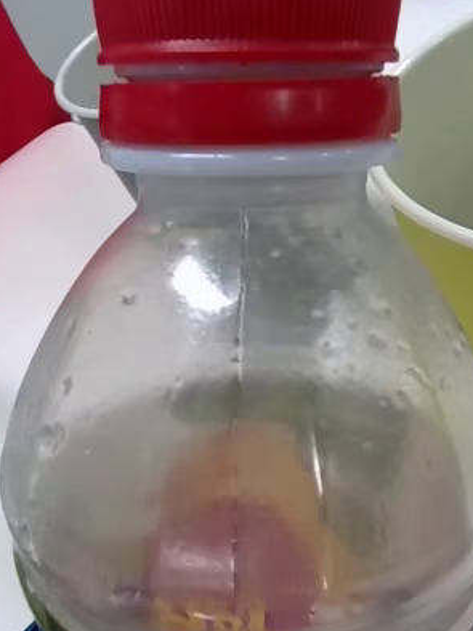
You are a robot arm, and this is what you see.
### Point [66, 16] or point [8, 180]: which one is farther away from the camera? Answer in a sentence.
Of the two, point [66, 16] and point [8, 180], the farther is point [66, 16].

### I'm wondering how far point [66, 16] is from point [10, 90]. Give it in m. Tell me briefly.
From point [10, 90] to point [66, 16] it is 0.976 m.

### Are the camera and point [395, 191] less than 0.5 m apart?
yes

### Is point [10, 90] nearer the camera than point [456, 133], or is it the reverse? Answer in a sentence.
Of point [456, 133] and point [10, 90], the one nearer the lens is point [456, 133].

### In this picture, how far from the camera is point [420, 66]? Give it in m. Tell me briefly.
The camera depth at point [420, 66] is 0.316 m.

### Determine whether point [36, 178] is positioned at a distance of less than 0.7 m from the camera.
no

